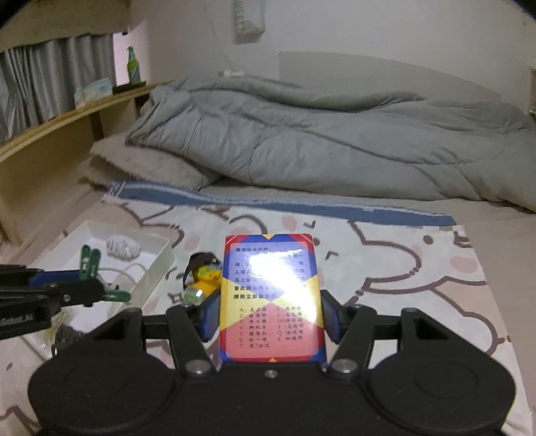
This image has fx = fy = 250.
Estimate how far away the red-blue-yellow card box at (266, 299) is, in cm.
13.1
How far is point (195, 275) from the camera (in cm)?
38.8
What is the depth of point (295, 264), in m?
0.137
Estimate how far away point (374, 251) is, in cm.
44.3
